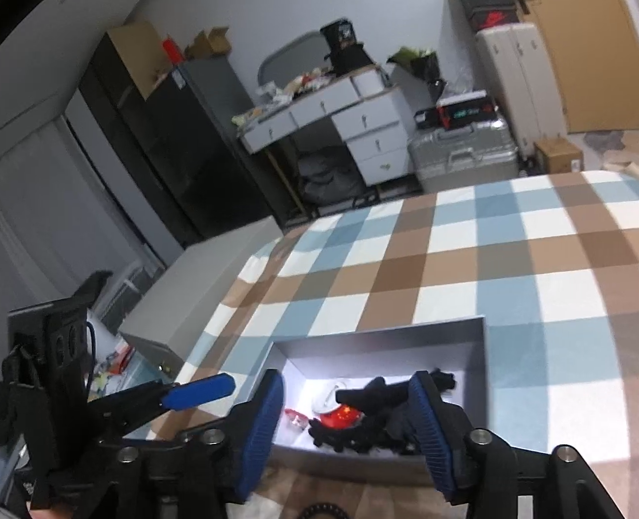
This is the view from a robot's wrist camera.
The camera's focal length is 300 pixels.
depth at the surface at x=523, y=333:
8.1in
more remote of the surface at x=141, y=254 and the box at x=379, y=339:
the surface at x=141, y=254
camera range to the surface at x=349, y=408:
8.9in
Euclidean distance the box at x=379, y=339 to the surface at x=445, y=134:
46.7in
farther item, the surface at x=480, y=63 vs the surface at x=445, y=134:
the surface at x=480, y=63
the surface at x=114, y=348 depth from viewpoint:
38.9in
the surface at x=171, y=360 depth (from camera):
19.1in
3D dist the surface at x=171, y=360 to the surface at x=480, y=63:
79.0in
